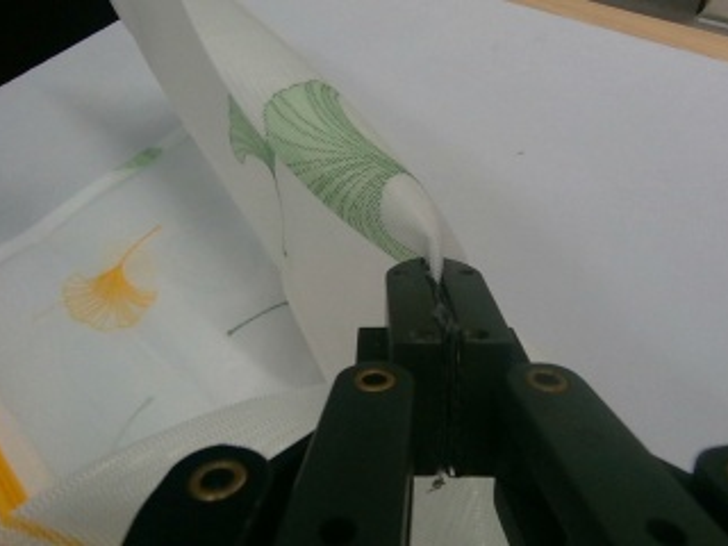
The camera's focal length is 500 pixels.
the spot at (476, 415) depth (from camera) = 3.2 inches.
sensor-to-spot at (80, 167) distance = 12.2 inches.
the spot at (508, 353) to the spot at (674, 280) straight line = 6.5 inches.
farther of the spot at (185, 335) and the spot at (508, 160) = The spot at (508, 160).
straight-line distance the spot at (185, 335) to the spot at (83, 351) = 1.9 inches.
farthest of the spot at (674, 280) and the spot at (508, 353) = The spot at (674, 280).
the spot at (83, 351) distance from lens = 9.0 inches.
